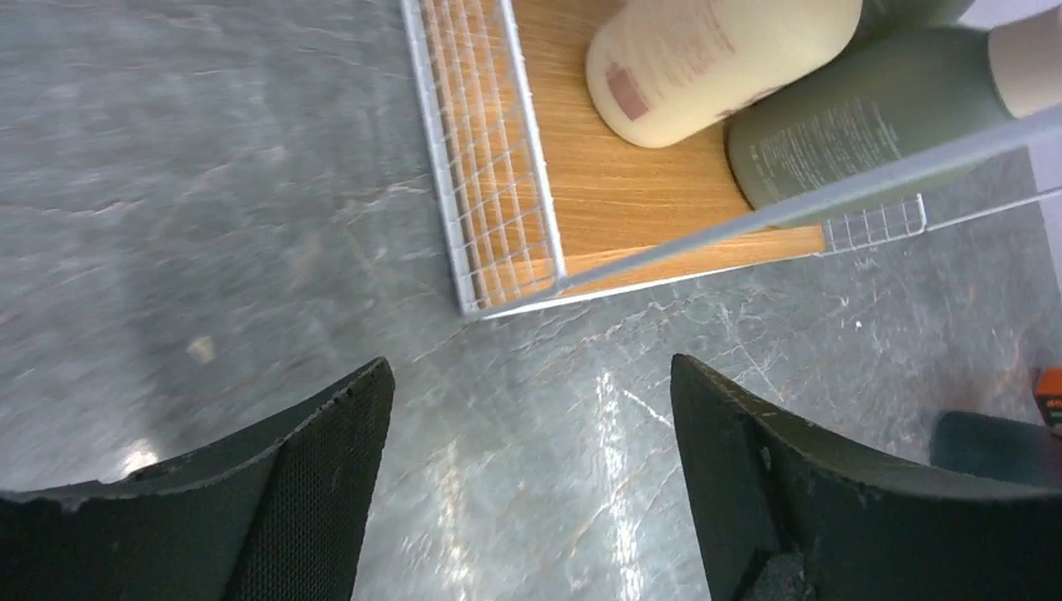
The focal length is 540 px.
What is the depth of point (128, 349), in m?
0.19
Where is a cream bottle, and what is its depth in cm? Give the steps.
Position in the image: (688, 56)
Edge pixels: (586, 73), (808, 73)
Size in the image = 808 - 586 = 222 px
Physical size ≈ 11.0 cm
Depth = focal length × physical size / size in the image = 540 × 11.0 / 222 = 26.8 cm
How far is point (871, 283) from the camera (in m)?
0.46
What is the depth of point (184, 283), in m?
0.20
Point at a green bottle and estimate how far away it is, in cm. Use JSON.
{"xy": [934, 84], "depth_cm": 25.7}
